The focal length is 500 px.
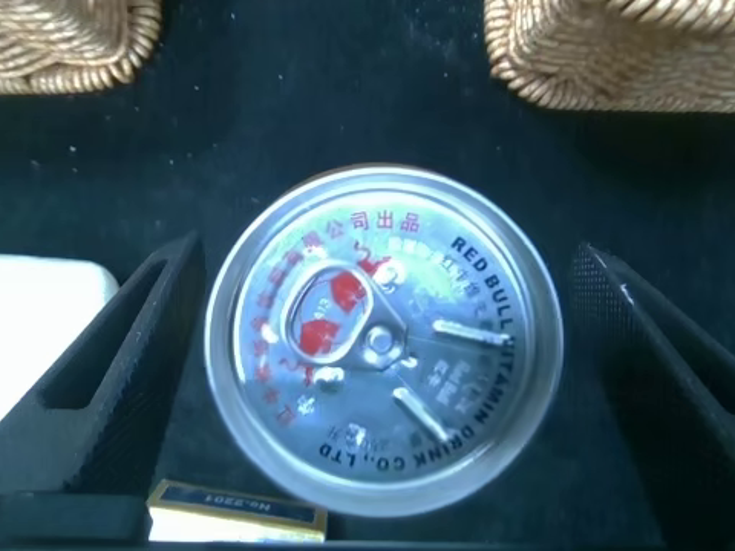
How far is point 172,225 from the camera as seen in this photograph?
16.7 cm

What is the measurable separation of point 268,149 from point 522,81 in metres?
0.08

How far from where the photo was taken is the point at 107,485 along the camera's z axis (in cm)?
7.5

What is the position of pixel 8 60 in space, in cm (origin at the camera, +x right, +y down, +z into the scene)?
(-10.5, -6.3, 14.0)

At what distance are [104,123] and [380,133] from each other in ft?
0.31

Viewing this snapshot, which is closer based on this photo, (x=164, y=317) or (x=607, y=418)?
(x=164, y=317)

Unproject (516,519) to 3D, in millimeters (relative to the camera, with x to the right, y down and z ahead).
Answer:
(53, 86, 176)

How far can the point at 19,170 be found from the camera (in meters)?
0.17

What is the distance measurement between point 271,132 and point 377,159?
0.119 feet

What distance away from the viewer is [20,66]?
0.475 ft

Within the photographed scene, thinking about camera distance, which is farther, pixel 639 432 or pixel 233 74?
pixel 233 74

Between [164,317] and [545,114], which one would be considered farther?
[545,114]

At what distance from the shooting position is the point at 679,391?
8.6 cm

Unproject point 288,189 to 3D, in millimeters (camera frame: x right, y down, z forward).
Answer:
(-26, -29, 166)

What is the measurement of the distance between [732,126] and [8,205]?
0.24 meters

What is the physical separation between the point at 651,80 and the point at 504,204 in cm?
5.2

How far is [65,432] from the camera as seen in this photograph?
0.07 metres

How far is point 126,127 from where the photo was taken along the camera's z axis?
0.17 m

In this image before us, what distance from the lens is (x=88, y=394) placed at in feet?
0.27

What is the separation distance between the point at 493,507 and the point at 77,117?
19.7 cm

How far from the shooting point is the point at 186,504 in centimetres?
16.5
